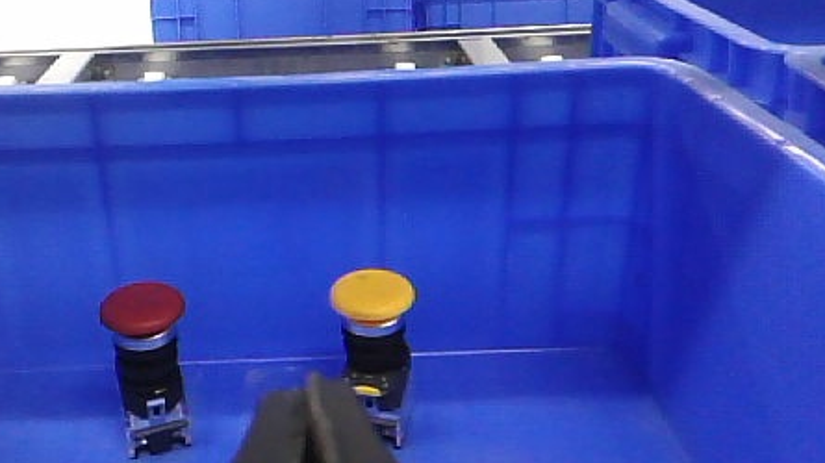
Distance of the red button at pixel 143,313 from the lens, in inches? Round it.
16 in
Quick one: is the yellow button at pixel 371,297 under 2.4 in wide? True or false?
True
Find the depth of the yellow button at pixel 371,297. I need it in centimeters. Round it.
41 cm
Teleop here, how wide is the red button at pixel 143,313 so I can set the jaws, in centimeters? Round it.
4 cm
